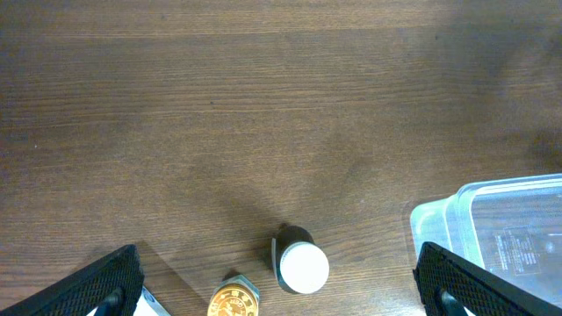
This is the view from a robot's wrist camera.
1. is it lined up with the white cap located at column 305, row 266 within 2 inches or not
No.
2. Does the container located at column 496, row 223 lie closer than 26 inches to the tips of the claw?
Yes.
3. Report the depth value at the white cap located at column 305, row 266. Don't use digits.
Seven inches.
